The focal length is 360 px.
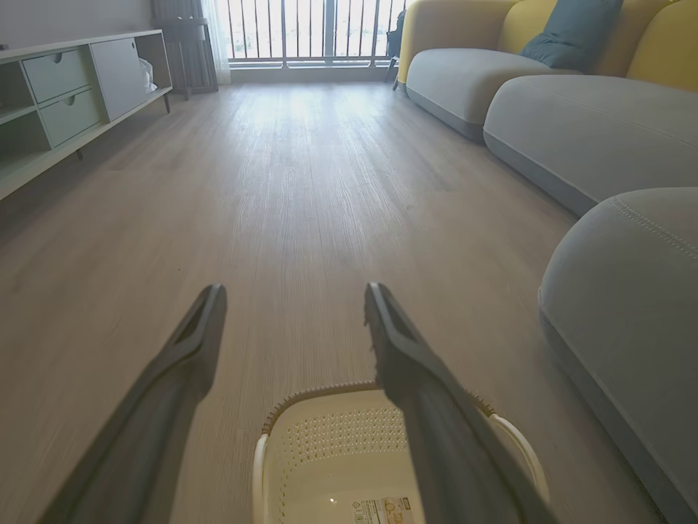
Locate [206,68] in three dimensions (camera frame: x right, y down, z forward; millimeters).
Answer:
(-1108, -1524, 2623)

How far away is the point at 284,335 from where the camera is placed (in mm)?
724

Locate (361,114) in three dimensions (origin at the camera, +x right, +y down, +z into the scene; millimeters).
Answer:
(77, -912, 2201)

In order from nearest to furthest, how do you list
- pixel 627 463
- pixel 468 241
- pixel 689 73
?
pixel 627 463, pixel 468 241, pixel 689 73

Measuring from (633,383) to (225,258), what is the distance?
2.762 feet

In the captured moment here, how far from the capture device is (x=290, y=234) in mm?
1042

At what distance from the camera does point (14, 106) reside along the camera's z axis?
94.5cm

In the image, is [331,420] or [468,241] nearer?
[331,420]

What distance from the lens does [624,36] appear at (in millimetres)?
1470

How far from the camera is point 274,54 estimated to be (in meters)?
3.074

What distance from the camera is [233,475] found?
0.504 meters

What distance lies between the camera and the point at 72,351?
2.147ft

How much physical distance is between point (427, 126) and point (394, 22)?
5.608ft

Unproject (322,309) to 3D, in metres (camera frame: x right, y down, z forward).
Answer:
(-0.060, 0.106, 0.796)

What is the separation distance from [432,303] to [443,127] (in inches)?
57.73

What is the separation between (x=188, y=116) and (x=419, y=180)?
1.605 metres

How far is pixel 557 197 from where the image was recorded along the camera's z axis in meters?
1.252

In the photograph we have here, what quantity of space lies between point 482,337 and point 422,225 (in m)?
0.446

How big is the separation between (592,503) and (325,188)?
1079 millimetres

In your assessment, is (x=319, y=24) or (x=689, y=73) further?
(x=319, y=24)

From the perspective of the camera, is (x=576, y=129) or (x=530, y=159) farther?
(x=530, y=159)

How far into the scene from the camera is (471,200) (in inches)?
50.87

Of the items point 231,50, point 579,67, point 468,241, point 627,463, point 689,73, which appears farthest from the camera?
point 231,50
